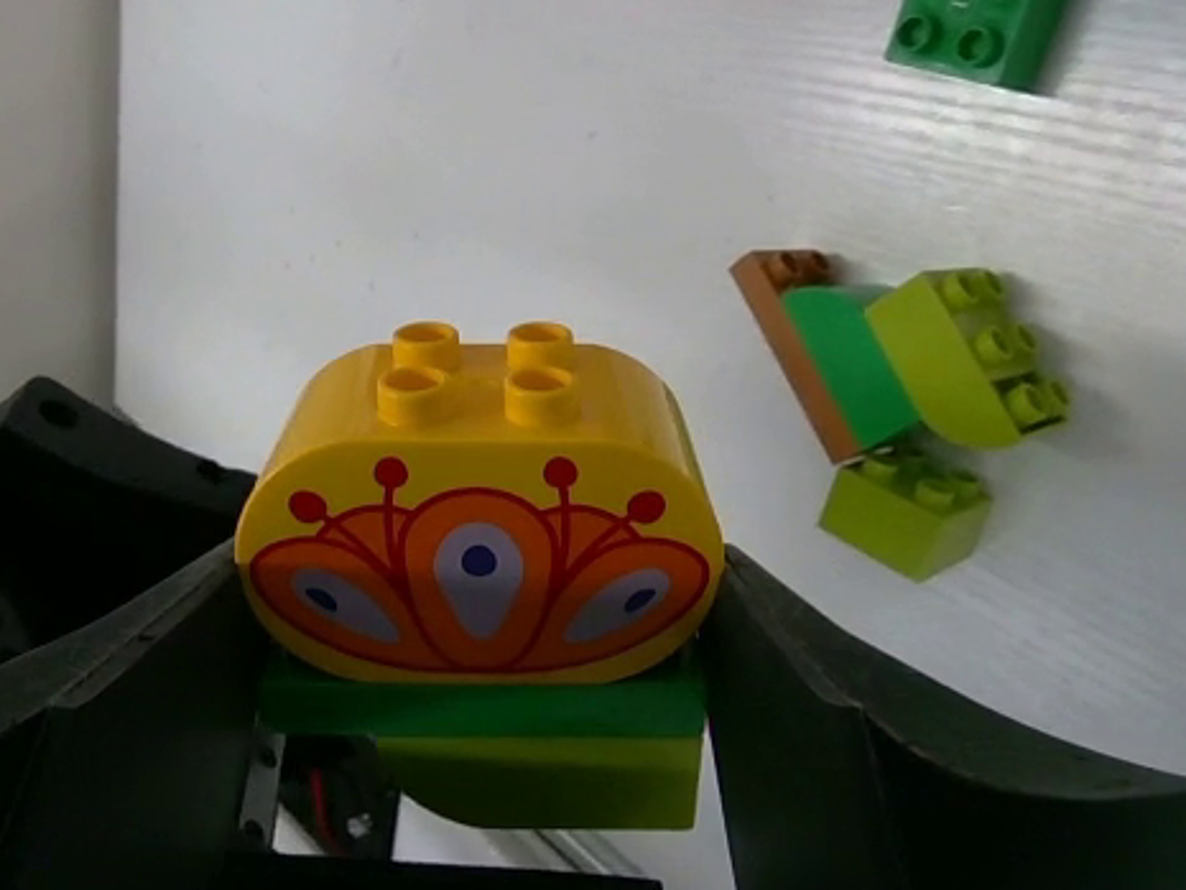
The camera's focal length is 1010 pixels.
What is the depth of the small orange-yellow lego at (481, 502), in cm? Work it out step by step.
Physical size ≈ 5.6 cm
Edges: (248, 502), (710, 502)
Apparent size = 710 − 248 = 462 px
Depth = focal length × physical size ÷ apparent size = 1010 × 5.6 ÷ 462 = 12.2 cm
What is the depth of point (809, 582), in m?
0.315
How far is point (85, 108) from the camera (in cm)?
64.8
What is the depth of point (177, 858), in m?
0.108
